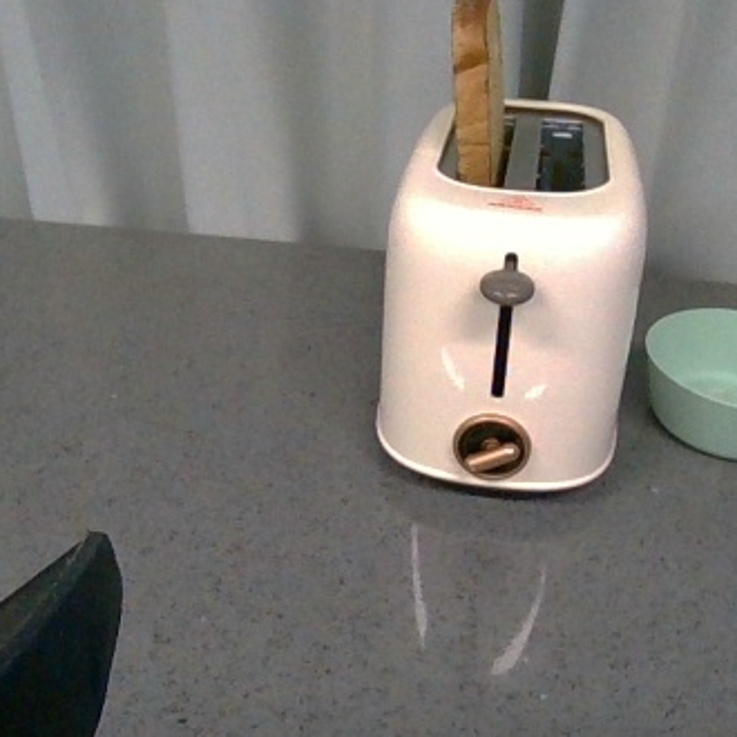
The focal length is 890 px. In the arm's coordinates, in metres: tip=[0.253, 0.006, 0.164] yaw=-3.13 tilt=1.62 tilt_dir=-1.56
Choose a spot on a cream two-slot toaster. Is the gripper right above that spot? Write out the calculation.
Cream two-slot toaster: at (514, 275)
Where the gripper would land: below the picture
Gap right in the picture ≈ 0.050 m
Gap up in the picture ≈ 0.286 m
Picture right, in the arm's axes = (cos(yaw), sin(yaw)) = (cos(-3.13), sin(-3.13)) = (-1.000, -0.012)
Picture up, in the arm's axes = (-sin(yaw), cos(yaw)) = (0.012, -1.000)
Move = gap right × picture right + gap up × picture up = 0.050 × (-1.000, -0.012) + 0.286 × (0.012, -1.000) = (-0.047, -0.287) m
Goal = tip + move = (0.253, 0.006) + (-0.047, -0.287) = (0.206, -0.281) m
Length of the move = √((-0.047)² + (-0.287)²) = 0.291 m
Lined up (within 0.02 m)? 0.291 ≥ 0.02, so no
